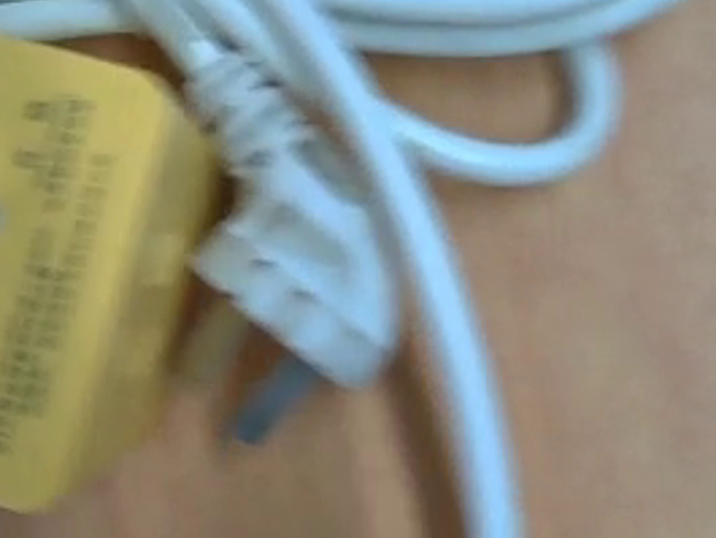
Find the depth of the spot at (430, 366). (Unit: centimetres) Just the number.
18.9
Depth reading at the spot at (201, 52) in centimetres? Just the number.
16.9
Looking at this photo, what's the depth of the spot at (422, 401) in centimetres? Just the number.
18.9
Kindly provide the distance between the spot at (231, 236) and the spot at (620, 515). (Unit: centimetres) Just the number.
8.3
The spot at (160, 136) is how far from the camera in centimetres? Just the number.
13.5
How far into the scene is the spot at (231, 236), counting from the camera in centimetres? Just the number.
16.4
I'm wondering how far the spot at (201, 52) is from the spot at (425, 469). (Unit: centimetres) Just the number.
8.2
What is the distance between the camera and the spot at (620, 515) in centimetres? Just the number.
18.6
